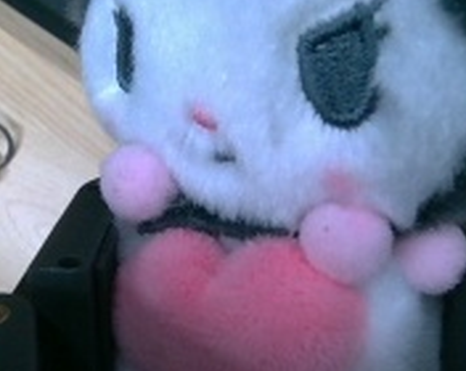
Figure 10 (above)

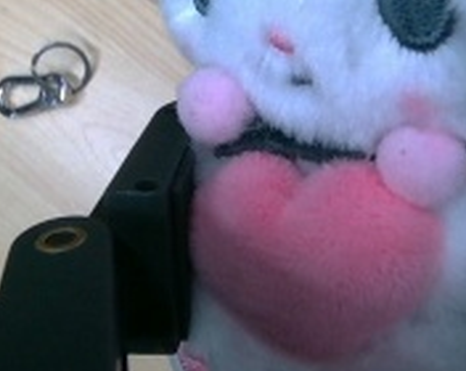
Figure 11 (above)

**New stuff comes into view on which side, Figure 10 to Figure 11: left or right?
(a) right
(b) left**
(b) left

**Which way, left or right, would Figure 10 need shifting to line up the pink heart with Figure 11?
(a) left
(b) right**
(b) right

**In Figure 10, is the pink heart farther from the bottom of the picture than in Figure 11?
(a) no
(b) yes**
(a) no

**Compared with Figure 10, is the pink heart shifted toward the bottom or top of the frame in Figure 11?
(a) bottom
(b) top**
(b) top

